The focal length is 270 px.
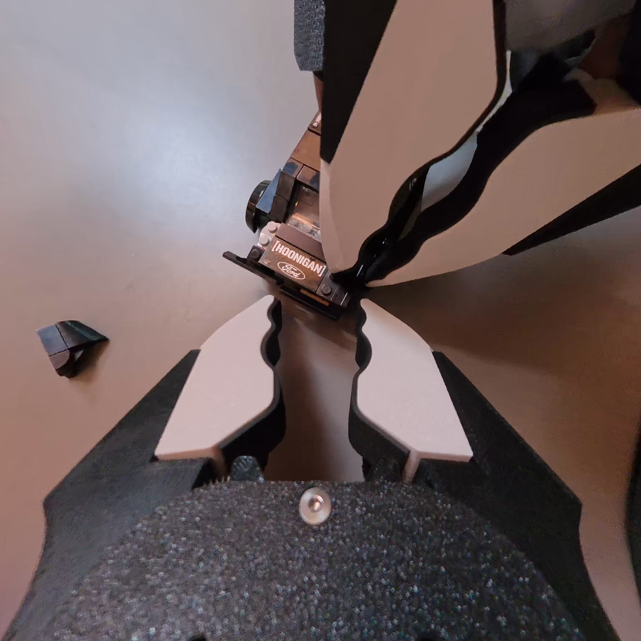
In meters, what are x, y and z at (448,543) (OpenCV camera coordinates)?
(0.021, 0.037, 0.045)

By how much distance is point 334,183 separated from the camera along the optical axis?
7.9cm

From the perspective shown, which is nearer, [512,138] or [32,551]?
[512,138]

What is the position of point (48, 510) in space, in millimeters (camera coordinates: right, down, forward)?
(-127, 89, 126)

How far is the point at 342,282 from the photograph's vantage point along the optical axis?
0.130 metres

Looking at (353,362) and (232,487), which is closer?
(232,487)

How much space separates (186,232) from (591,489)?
262 millimetres

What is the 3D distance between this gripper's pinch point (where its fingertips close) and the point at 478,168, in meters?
0.088

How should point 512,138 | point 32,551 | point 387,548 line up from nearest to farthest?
point 387,548
point 512,138
point 32,551

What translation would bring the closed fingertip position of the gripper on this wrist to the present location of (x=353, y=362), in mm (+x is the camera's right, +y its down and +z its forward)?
(20, 33, 6)

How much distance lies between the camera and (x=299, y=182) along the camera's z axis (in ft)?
0.432

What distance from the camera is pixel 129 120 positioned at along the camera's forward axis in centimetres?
17.6

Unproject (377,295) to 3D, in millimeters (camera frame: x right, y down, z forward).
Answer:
(33, -14, 157)

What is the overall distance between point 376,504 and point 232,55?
0.270 metres

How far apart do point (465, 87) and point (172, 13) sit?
0.260m

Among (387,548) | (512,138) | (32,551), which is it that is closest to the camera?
(387,548)

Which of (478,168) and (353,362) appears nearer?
(478,168)

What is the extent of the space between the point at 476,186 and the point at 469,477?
76mm

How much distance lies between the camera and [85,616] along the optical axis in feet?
0.121

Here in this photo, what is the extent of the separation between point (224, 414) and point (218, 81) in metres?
0.224

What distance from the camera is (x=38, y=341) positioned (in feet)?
0.480

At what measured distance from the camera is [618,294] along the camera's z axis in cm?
16.0

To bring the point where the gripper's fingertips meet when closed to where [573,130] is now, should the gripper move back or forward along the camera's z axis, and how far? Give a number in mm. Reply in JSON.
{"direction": "back", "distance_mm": 84}

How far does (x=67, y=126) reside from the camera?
17.4 centimetres

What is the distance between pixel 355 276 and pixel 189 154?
13.9 centimetres

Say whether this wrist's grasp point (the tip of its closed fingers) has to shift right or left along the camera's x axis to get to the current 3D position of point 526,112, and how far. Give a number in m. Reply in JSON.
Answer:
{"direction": "right", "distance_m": 0.050}

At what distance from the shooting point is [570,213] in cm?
7.4
